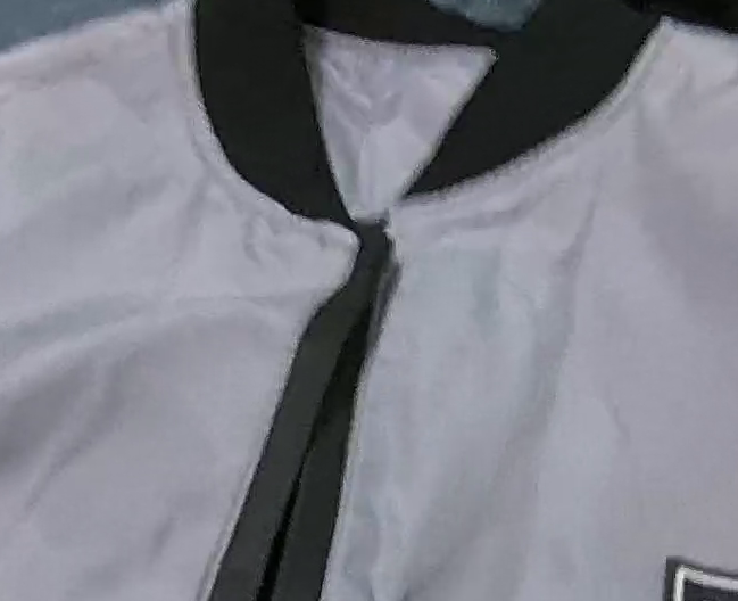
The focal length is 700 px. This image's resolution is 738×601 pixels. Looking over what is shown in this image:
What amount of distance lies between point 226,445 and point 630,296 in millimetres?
100

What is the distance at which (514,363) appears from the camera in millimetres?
149

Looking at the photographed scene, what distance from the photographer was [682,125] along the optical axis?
181 mm

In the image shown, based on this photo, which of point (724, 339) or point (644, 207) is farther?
point (644, 207)

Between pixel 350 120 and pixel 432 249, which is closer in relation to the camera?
pixel 432 249

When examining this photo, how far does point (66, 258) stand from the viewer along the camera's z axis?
0.174m

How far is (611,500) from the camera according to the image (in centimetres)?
13.0

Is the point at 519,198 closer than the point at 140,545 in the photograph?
No

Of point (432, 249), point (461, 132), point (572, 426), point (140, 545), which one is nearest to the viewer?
point (140, 545)

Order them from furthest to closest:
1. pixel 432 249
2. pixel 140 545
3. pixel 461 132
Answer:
pixel 461 132 > pixel 432 249 > pixel 140 545

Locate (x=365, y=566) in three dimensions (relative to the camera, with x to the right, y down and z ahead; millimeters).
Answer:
(0, 47, 118)

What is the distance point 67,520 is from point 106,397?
0.027 m

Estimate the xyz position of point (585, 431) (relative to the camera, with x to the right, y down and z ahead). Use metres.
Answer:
(0.045, 0.025, 0.139)

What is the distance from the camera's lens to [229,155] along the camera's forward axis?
20.0 cm

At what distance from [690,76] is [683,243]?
61mm

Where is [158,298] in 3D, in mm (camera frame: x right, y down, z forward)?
(-49, -2, 161)

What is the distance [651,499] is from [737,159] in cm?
9.6

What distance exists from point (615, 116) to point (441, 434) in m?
0.117

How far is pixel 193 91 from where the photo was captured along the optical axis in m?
0.216

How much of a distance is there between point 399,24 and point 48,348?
18.4 centimetres

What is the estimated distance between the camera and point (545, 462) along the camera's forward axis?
0.135 m

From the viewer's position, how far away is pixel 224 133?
205 millimetres

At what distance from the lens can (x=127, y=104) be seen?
215 millimetres
